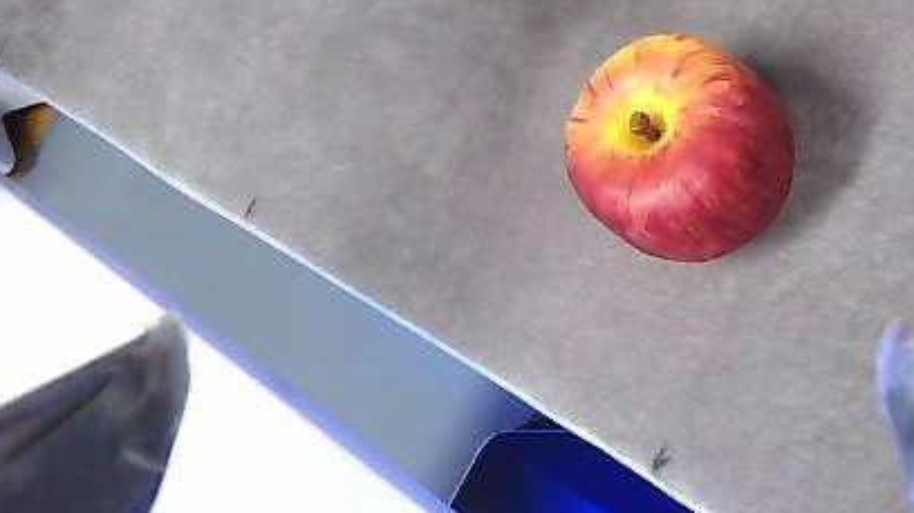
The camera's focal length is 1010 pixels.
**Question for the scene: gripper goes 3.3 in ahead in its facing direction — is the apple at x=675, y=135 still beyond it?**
Yes

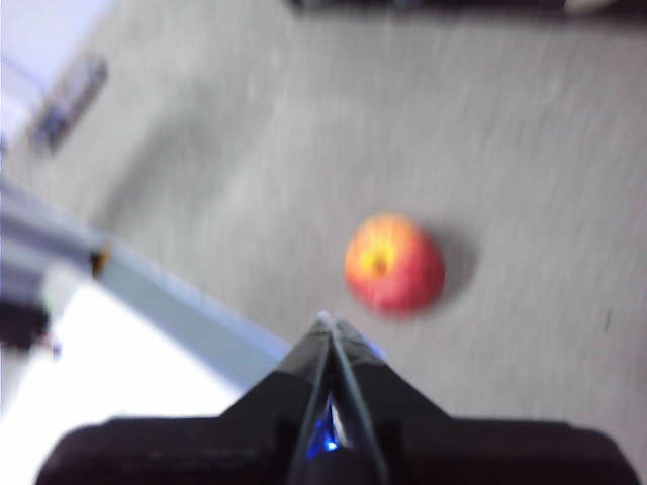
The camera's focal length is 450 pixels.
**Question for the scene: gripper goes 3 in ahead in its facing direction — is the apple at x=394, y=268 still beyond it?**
Yes

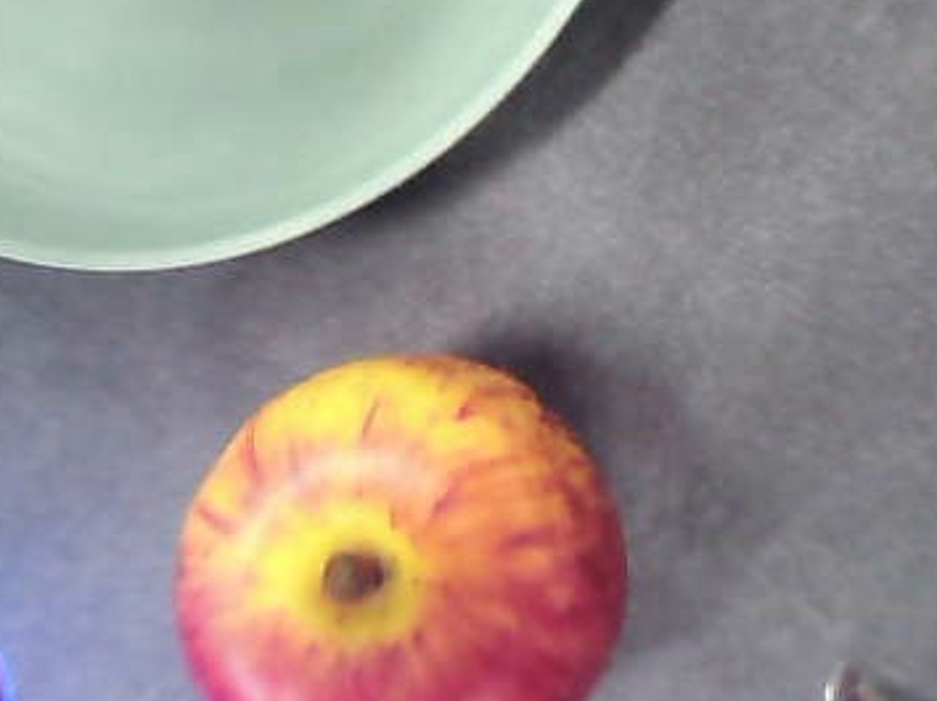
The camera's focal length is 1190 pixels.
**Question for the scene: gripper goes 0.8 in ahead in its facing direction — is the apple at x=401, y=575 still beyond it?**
Yes

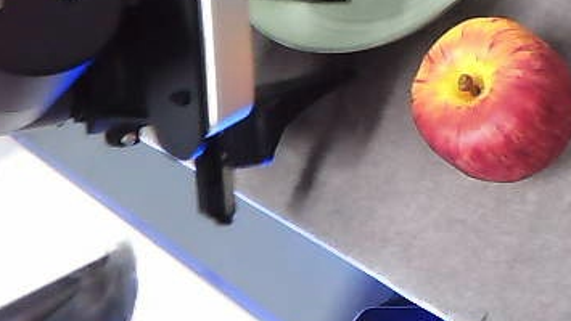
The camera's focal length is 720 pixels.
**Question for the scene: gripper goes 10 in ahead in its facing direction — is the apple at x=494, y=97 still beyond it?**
No

